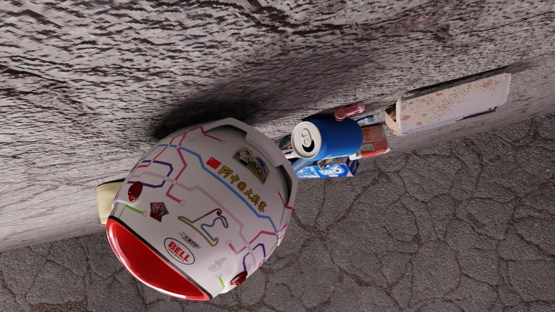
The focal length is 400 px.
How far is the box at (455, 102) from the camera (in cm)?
78.3
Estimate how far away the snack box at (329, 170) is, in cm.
123.0
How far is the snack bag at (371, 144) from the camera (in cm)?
102.8
